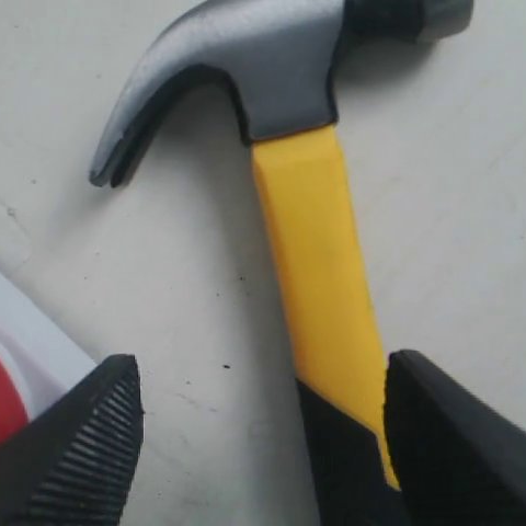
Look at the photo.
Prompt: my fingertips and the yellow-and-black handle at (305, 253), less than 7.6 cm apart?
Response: yes

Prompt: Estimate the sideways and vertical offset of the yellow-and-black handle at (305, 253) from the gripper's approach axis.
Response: right by 1.1 cm / up by 2.1 cm

